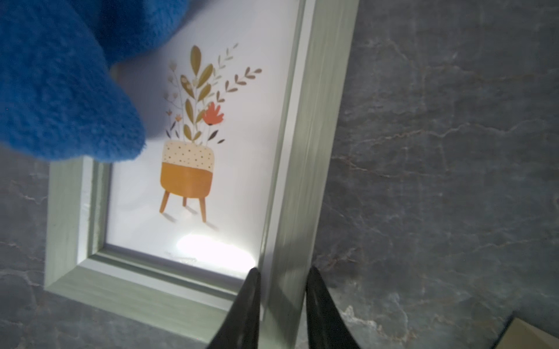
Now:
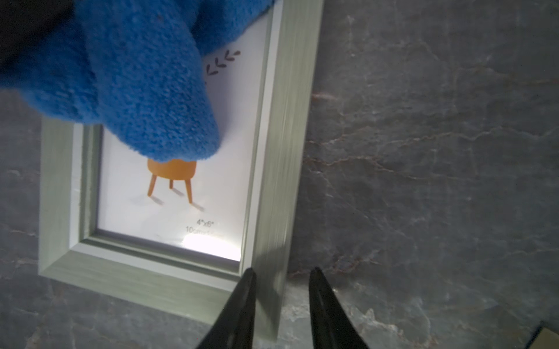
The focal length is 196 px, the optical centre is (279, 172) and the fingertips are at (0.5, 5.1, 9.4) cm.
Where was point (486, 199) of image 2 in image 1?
[457, 194]
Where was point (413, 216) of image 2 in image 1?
[388, 213]
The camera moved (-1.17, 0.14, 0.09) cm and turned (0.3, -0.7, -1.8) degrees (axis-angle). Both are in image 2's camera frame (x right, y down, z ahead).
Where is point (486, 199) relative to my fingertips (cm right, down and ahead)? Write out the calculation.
Same point in image 1: (457, 194)
Lens distortion: small
With the camera's turn undone = (457, 194) rotated by (-0.3, 0.7, 1.8) degrees = (461, 201)
Disparity in x = 461 - 486 = -25 px
Pixels from centre = 461 - 279 = 182 px
Depth = (focal length * move right - pixels from centre * move ahead) / disparity = (196 * (-1.17) - 182 * 0.09) / (-25) = (-229.32 - 16.38) / (-25) = -245.7 / (-25) = 9.8 cm
Right of the camera = (x - centre x) * depth / focal length = (486 - 279) * 9.8 / 196 = 10.4 cm
Down from the camera = (y - centre y) * depth / focal length = (199 - 172) * 9.8 / 196 = 1.4 cm
From the fingertips = (right, down, depth) - fingertips = (10.4, 1.4, 9.8) - (0.5, 5.1, 9.4) = (9.9, -3.7, 0.4) cm
Between the fingers? no
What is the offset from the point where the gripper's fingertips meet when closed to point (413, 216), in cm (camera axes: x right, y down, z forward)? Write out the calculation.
Same point in image 1: (388, 213)
Lens distortion: small
With the camera's turn undone = (388, 213) rotated by (-0.3, 0.7, 1.8) degrees = (390, 218)
Disparity in x = 390 - 413 = -23 px
Pixels from centre = 390 - 279 = 111 px
Depth = (focal length * move right - pixels from centre * move ahead) / disparity = (196 * (-1.17) - 111 * 0.09) / (-23) = (-229.32 - 9.99) / (-23) = -239.31 / (-23) = 10.4 cm
Right of the camera ~ 7.2 cm
Down from the camera ~ 2.2 cm
From the fingertips = (right, down, depth) - fingertips = (7.2, 2.2, 10.4) - (0.5, 5.1, 9.4) = (6.7, -2.9, 1.0) cm
Between the fingers? no
